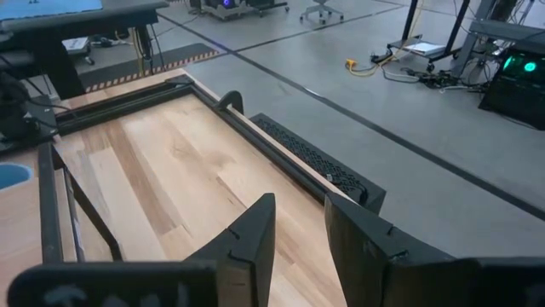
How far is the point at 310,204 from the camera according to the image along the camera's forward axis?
43.0 cm

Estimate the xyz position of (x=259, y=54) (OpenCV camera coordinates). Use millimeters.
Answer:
(-164, -1171, 3206)

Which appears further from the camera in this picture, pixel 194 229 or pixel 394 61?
pixel 394 61

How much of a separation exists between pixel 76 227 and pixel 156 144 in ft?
1.166

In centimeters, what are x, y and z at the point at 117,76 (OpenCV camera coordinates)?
(-160.8, -80.8, 281.8)

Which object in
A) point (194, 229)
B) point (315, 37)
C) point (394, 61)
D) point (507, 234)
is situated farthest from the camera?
point (315, 37)

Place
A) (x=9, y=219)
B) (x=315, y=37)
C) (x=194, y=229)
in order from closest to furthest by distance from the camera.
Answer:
(x=9, y=219) < (x=194, y=229) < (x=315, y=37)

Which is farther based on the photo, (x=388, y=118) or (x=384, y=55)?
(x=384, y=55)

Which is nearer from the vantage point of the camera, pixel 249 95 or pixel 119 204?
pixel 119 204

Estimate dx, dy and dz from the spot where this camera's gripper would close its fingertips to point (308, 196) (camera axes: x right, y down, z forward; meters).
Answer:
(0.046, 0.048, 0.333)

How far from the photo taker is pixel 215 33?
381.0 cm

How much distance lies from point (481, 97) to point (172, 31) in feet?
12.636

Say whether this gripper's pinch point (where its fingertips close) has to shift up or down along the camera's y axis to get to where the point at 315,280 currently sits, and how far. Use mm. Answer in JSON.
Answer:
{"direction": "down", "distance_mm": 137}

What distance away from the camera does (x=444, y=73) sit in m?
2.581

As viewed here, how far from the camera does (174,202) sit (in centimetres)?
44.0

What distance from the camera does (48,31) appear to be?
771 millimetres

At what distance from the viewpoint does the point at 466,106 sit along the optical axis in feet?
7.301

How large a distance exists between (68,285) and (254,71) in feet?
9.753

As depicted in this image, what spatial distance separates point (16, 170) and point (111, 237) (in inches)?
6.76

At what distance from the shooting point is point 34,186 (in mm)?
267

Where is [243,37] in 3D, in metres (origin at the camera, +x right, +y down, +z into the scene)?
(-0.390, -1.550, 3.653)

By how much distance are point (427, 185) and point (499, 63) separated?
1439 millimetres

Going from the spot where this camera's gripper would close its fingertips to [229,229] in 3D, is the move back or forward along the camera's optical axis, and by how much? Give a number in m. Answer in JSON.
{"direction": "back", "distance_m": 0.036}

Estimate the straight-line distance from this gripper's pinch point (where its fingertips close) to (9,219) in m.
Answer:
0.273

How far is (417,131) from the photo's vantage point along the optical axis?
6.468 feet

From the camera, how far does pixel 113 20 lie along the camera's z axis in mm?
859

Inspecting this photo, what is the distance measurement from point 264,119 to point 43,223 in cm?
88.5
